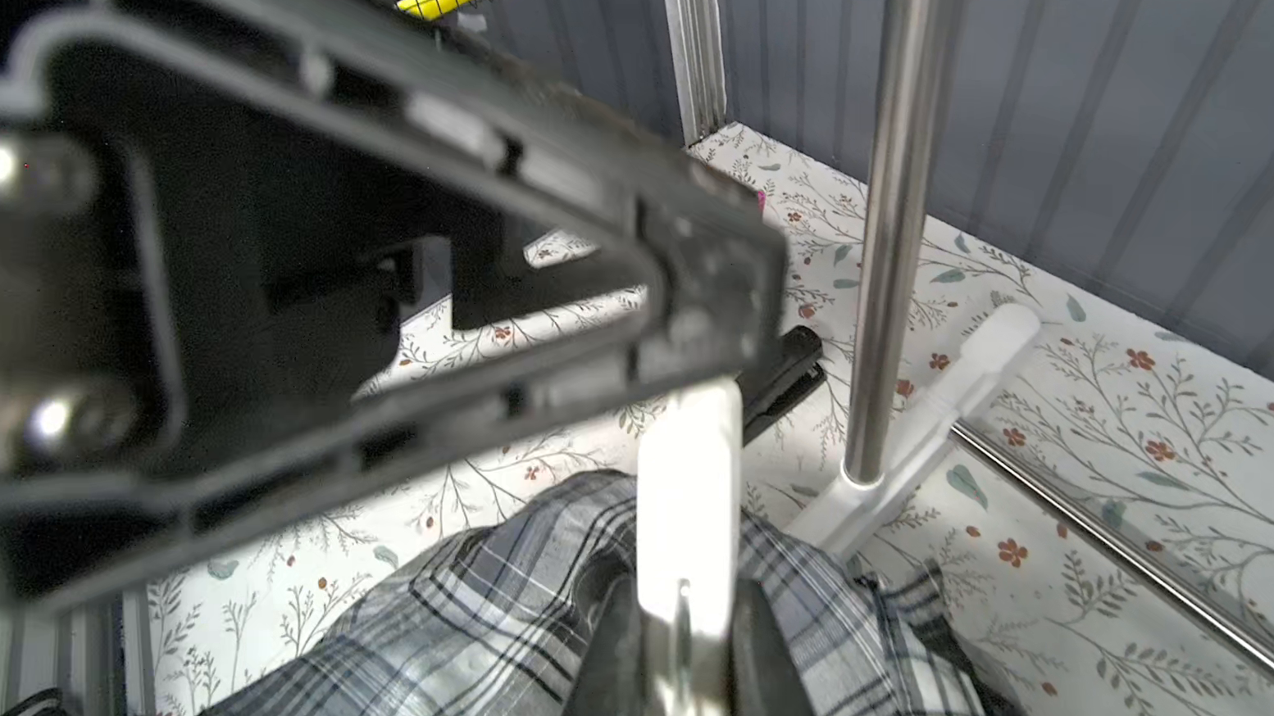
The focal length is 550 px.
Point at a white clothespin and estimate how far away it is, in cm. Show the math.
Position in the image: (694, 689)
Endpoints: (636, 571), (735, 574)
Size in pixels = √((735 − 636)² + (574 − 571)²) = 99 px
Real size ≈ 1.5 cm
Depth = focal length × real size / size in pixels = 550 × 1.5 / 99 = 8.3 cm
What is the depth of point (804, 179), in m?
0.631
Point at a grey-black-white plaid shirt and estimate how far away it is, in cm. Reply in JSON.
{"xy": [420, 703], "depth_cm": 21.0}
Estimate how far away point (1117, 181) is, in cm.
41.8
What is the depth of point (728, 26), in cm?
66.8
